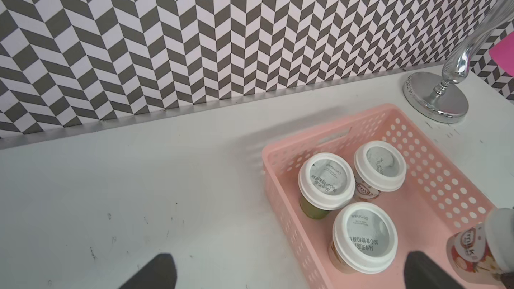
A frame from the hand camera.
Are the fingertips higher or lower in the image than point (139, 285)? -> Higher
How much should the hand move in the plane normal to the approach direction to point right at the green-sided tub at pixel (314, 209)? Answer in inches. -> Right: 2.0in, down: 6.4in
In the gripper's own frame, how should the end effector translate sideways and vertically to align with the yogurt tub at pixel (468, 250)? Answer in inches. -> Right: 8.0in, down: 5.7in
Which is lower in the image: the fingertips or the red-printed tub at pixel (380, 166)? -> The fingertips
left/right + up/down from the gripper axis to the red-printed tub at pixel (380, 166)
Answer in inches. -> Right: 5.8in, down: 4.8in
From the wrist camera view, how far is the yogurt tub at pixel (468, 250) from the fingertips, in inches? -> Roughly 10.7in
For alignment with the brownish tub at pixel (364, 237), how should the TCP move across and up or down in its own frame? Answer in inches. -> Right: 3.9in, down: 5.8in
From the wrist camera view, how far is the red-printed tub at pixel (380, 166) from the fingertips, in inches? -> Roughly 11.3in
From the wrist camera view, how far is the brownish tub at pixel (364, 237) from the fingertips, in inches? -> Roughly 8.5in
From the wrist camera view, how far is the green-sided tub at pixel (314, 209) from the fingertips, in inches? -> Roughly 9.7in
